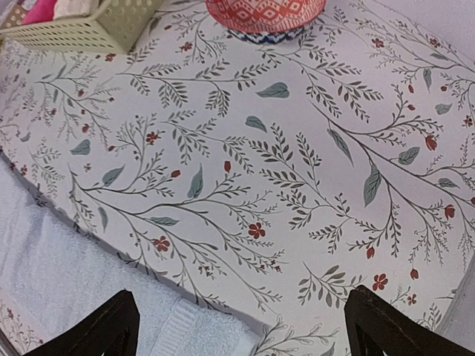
In the approach direction, what's the distance between the fingertips and the red patterned bowl near 248,16?
Answer:
about 23.5 centimeters
Side of the towel near 58,274 with respect to the end effector: left or right?
Answer:
left
how far should the hand go to the side and up or down to be in front of the red patterned bowl near 248,16
Answer:
right: 1.0 centimeters, up: 14.5 centimeters
